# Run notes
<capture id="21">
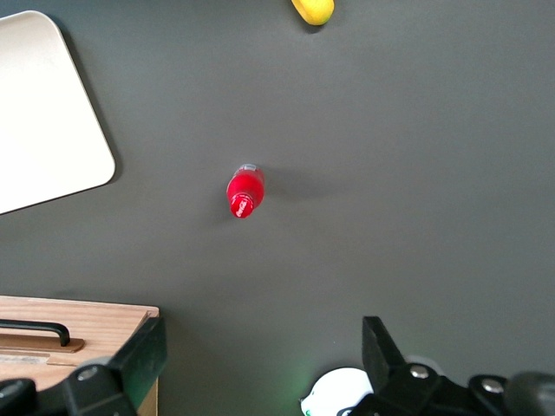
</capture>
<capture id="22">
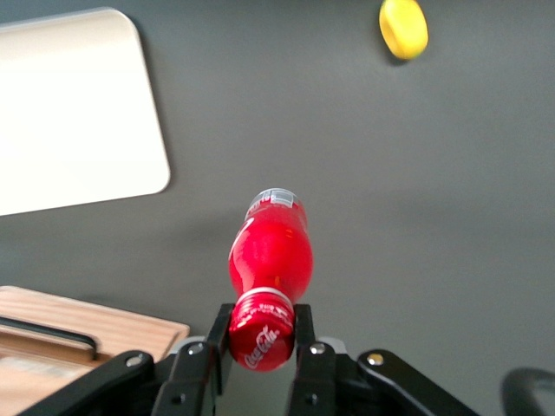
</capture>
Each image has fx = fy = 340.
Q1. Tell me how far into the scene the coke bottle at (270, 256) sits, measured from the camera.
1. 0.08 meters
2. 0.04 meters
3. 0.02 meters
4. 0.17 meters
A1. 4.

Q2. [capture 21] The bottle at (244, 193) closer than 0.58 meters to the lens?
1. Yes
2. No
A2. 1.

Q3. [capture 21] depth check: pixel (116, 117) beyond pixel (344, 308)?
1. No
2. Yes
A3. 1.

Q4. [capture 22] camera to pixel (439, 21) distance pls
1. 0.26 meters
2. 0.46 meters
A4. 2.

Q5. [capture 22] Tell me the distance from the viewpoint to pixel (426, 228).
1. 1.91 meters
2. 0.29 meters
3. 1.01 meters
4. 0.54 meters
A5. 4.

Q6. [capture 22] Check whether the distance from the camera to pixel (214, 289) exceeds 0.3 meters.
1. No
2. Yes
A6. 2.

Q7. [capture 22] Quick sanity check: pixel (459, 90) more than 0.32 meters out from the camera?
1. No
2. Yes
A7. 2.

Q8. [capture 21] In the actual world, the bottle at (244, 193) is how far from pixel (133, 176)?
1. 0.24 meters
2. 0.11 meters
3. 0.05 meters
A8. 1.

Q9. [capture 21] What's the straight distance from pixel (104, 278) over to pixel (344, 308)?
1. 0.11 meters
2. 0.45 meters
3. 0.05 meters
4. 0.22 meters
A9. 2.

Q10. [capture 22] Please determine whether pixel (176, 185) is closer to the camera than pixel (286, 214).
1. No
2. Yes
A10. 1.

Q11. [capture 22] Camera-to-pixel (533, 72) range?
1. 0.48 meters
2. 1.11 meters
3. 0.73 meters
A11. 1.

